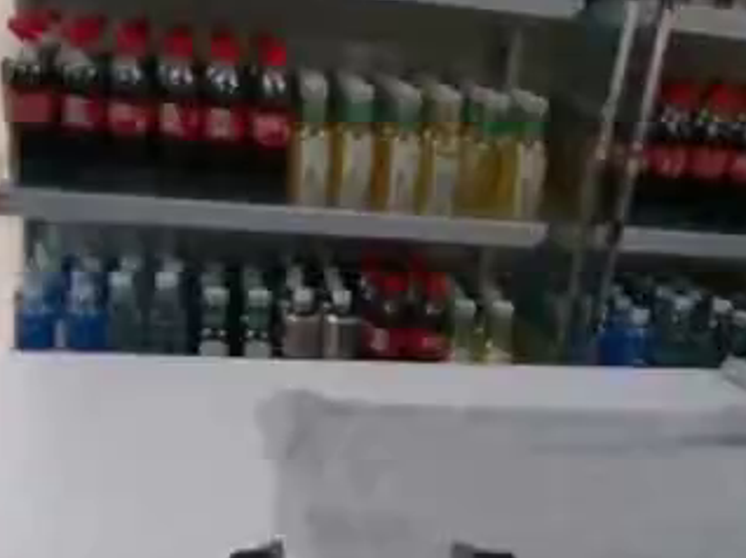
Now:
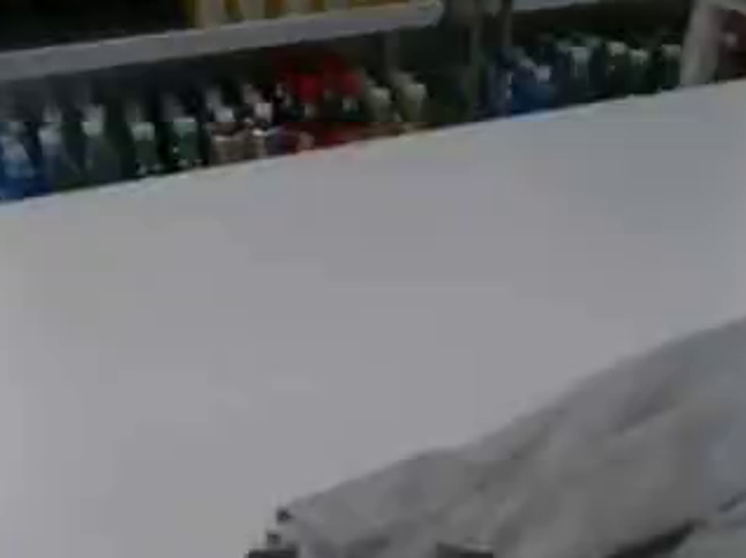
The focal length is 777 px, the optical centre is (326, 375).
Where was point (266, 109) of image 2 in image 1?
[345, 296]
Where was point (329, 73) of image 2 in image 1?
[417, 274]
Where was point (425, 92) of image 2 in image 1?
[514, 312]
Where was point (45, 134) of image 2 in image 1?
[118, 278]
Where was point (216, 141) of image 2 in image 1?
[289, 320]
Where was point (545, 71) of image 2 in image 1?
[642, 314]
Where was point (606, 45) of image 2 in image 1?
[710, 300]
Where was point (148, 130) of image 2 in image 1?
[222, 294]
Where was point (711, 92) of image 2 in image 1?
out of view
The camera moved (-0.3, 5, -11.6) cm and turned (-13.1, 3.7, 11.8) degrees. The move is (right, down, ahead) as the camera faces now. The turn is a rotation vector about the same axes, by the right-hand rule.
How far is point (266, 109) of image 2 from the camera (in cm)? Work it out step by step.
In image 1: (345, 296)
Lens distortion: small
With the camera's turn undone = (345, 296) rotated by (13.1, -3.7, -11.8) degrees = (258, 113)
Shift in x = 258 − 266 = -8 px, too small to triangulate
Depth ≈ 136.1 cm
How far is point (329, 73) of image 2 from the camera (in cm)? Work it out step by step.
In image 1: (417, 274)
Lens distortion: small
With the camera's turn undone = (417, 274) rotated by (13.1, -3.7, -11.8) degrees = (328, 74)
Shift in x = 328 − 329 = -1 px, too small to triangulate
Depth ≈ 142.9 cm
